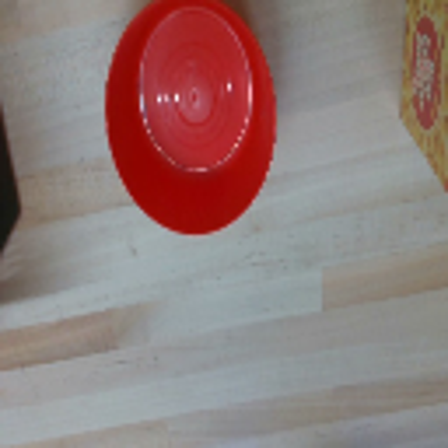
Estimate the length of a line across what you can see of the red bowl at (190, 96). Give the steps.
Physical size ≈ 12.8 cm
Opposite edges: (106, 117), (274, 117)
Apparent size = 274 - 106 = 168 px
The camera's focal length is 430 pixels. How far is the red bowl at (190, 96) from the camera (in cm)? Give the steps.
Distance = focal length · physical size / apparent size = 430 · 12.8 / 168 = 32.8 cm
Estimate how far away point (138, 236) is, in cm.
40.3
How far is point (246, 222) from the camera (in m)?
0.396
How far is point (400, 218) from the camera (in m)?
0.394
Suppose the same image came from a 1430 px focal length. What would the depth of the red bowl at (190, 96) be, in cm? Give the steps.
Distance = focal length · physical size / apparent size = 1430 · 12.8 / 168 = 109.0 cm
